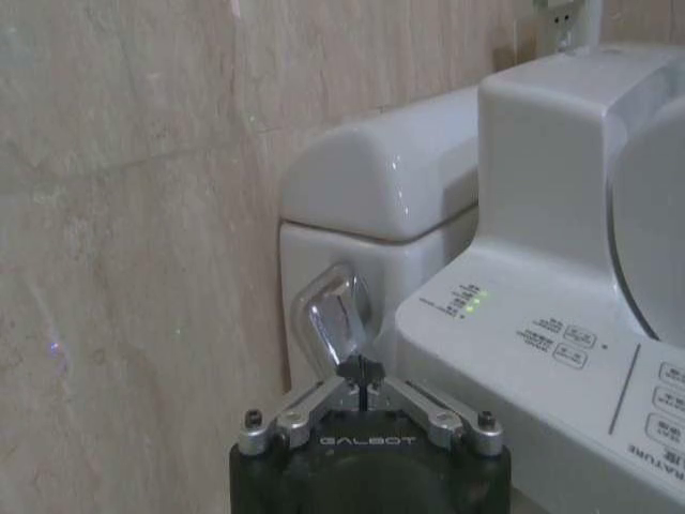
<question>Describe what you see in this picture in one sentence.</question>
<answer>Your gripper is in front of the chrome flush lever on a white toilet tank, beside a white electronic toilet seat with a control panel, against a beige, marble-like wall.</answer>
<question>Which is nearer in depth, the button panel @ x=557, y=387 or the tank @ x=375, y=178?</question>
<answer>the button panel</answer>
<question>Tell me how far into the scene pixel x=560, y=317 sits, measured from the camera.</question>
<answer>19.2 centimetres</answer>
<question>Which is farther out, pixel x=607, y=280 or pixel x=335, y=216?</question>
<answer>pixel x=335, y=216</answer>
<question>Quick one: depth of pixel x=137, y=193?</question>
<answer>23.3 centimetres</answer>
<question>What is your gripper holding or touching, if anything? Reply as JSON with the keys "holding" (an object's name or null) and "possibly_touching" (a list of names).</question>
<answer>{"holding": null, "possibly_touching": ["chrome flush lever"]}</answer>
